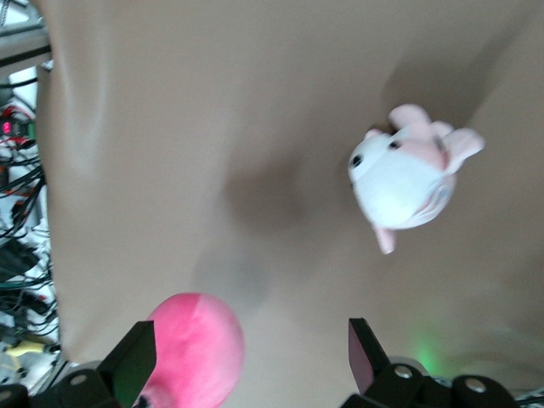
Distance (the point at [42, 266], the point at [527, 365]) (mm)	1175
the point at [527, 365] distance from viewpoint (mm)	701
true distance the point at [354, 42] to the point at [427, 81] (mm)	106
the point at [269, 232] or the point at [42, 266] nearer camera	point at [269, 232]
